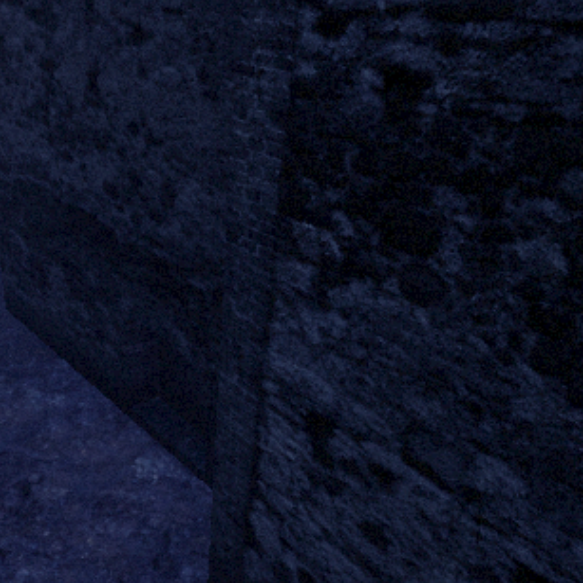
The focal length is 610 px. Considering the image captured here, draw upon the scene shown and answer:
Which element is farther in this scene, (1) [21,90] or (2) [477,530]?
(1) [21,90]

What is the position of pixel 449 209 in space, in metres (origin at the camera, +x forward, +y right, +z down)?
(2.64, 0.68, -0.35)

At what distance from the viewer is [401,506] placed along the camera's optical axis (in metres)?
3.27

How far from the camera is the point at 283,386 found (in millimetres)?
3762

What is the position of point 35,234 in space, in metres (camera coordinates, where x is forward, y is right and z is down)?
(7.78, -3.33, -0.73)

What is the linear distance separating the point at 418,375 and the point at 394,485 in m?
0.70

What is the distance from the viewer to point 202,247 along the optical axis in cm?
531

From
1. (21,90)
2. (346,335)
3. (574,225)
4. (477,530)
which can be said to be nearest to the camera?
(574,225)

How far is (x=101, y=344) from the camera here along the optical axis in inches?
287

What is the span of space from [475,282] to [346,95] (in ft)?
3.48

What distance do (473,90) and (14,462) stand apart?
19.9 ft

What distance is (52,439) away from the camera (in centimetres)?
682

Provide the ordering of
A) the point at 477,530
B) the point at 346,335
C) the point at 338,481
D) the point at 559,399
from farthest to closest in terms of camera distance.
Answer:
the point at 338,481 → the point at 346,335 → the point at 477,530 → the point at 559,399

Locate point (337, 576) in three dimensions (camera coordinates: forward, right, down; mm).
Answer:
(3834, 283, 1794)

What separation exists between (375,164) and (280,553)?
2.83 m

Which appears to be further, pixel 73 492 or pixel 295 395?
pixel 73 492

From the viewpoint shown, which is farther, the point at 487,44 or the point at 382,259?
the point at 382,259

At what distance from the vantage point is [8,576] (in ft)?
17.1

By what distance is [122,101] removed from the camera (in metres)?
5.54

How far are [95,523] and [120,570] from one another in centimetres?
63

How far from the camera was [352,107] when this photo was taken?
2.88 metres

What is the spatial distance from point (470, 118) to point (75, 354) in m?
6.71

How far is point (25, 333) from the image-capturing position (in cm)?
879
